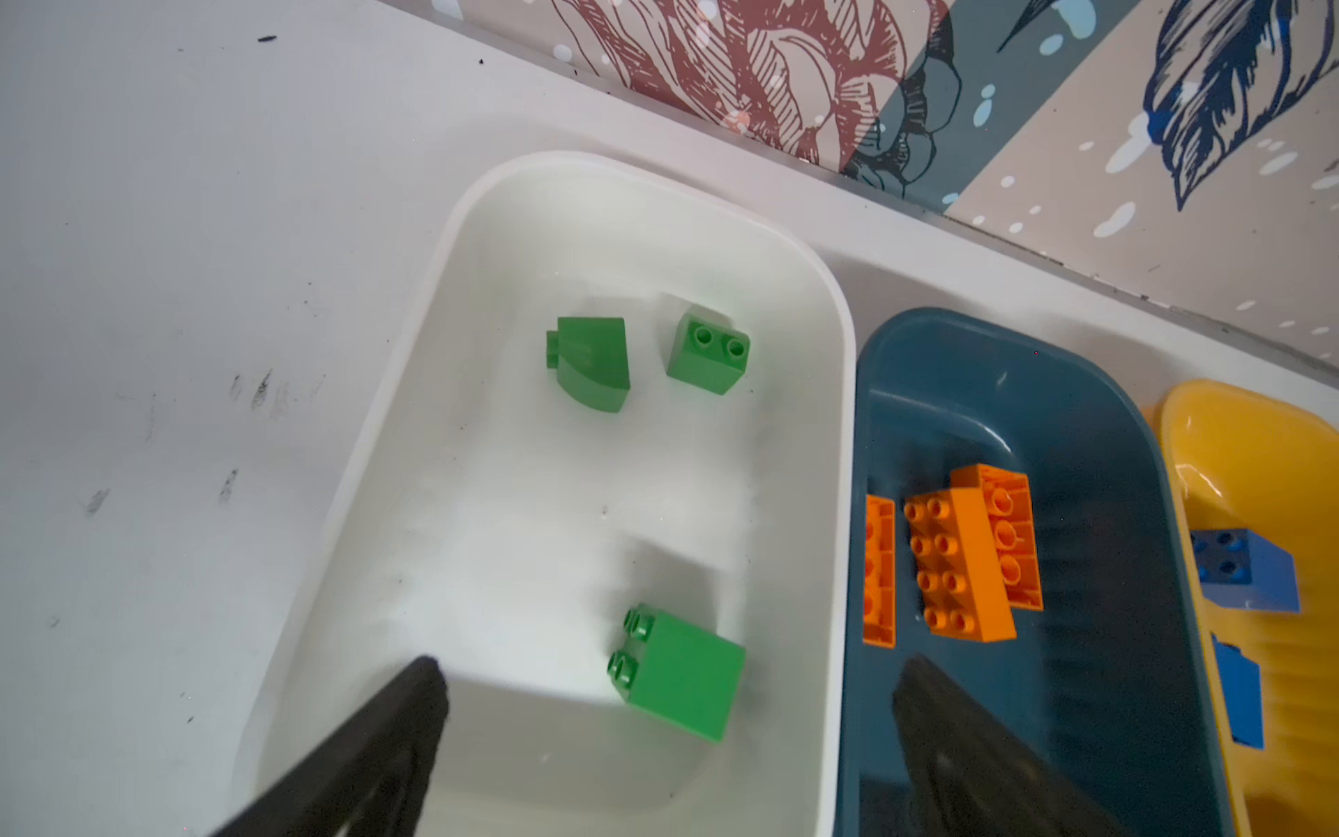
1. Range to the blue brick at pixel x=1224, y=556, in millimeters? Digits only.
270
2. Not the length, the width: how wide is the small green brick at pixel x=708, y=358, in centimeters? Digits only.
3.5
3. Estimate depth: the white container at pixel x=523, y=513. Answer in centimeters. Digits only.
20.5
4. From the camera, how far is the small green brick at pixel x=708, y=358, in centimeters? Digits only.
21.5
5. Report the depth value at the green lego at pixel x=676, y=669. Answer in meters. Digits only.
0.172
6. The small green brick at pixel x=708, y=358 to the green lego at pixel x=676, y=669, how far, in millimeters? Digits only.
120
